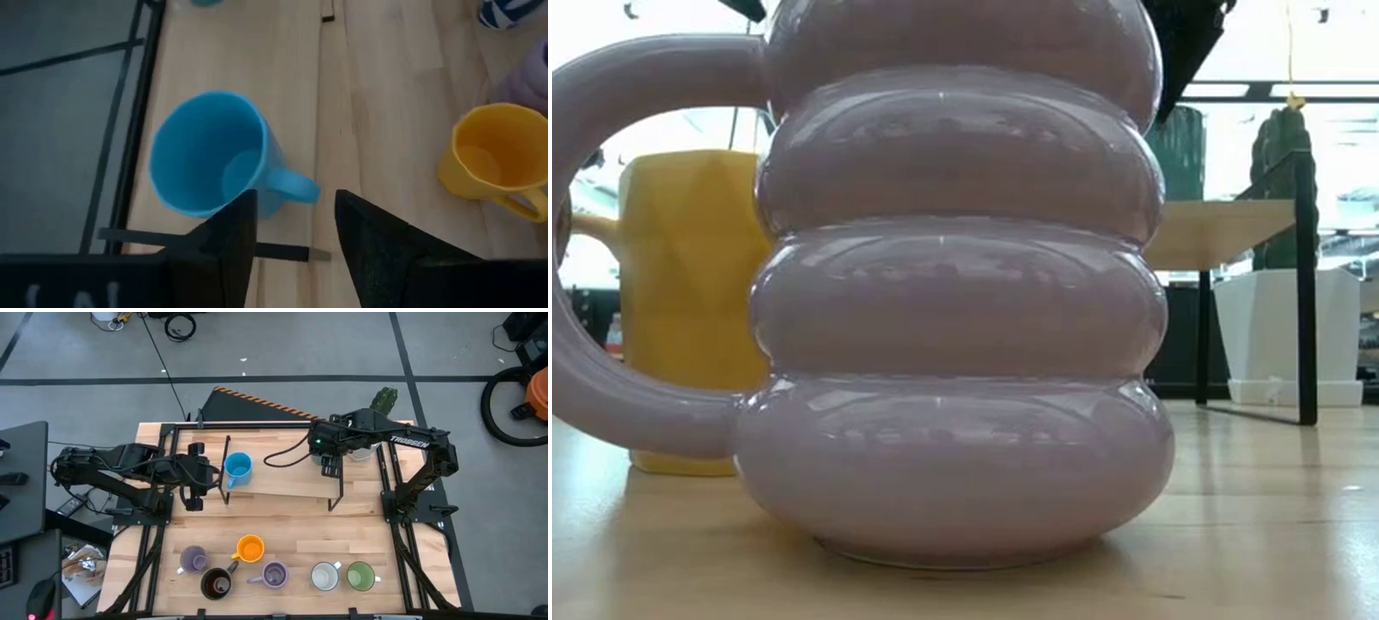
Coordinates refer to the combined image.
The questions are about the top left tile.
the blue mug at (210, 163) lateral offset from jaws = 3 in to the left
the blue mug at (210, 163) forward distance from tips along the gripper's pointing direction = 5 in
